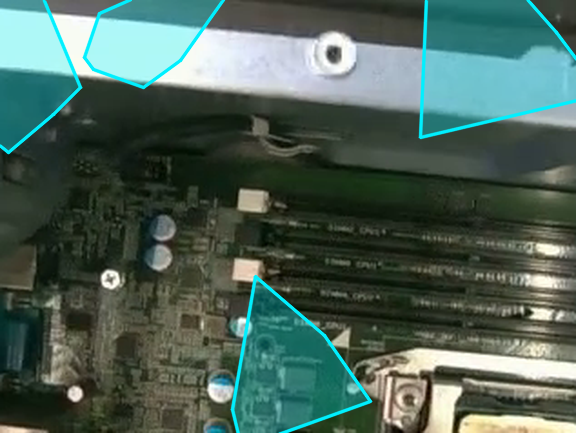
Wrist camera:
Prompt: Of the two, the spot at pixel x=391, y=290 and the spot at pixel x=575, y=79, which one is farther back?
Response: The spot at pixel x=391, y=290

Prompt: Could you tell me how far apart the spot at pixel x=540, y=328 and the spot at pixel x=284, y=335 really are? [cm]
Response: 8.0 cm

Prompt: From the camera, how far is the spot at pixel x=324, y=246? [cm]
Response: 22.4 cm

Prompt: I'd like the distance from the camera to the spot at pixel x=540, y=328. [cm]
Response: 22.8 cm

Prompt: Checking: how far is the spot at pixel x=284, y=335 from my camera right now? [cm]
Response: 22.5 cm

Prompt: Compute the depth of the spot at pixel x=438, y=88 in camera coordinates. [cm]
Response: 7.8 cm

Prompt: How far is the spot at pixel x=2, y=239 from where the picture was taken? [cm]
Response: 15.5 cm

